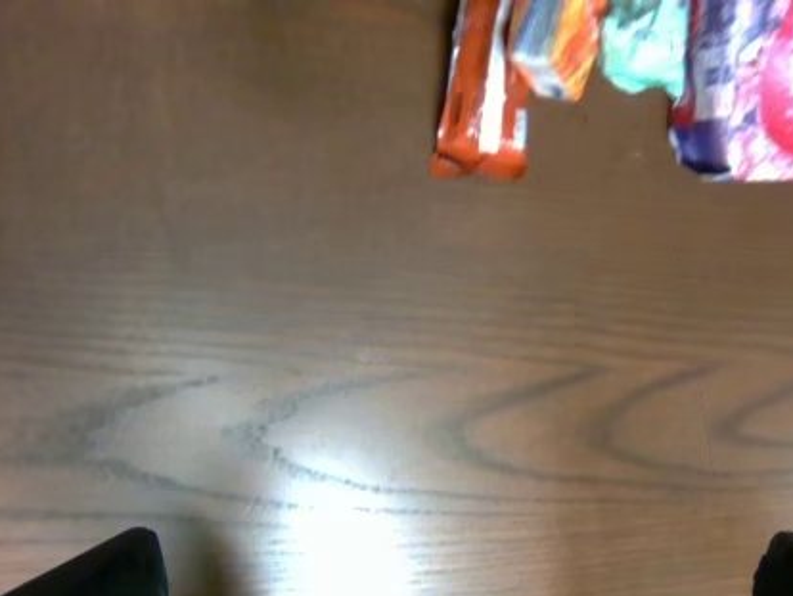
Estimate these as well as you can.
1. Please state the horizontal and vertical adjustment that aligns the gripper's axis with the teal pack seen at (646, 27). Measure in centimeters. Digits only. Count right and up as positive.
9, 8
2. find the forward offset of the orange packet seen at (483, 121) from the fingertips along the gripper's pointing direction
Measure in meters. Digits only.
0.26
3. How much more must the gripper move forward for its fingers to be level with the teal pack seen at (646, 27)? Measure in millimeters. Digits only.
266
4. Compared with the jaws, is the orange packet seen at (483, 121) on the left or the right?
right
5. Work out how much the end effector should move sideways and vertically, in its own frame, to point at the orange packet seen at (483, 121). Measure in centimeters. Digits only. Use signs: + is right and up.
1, 4
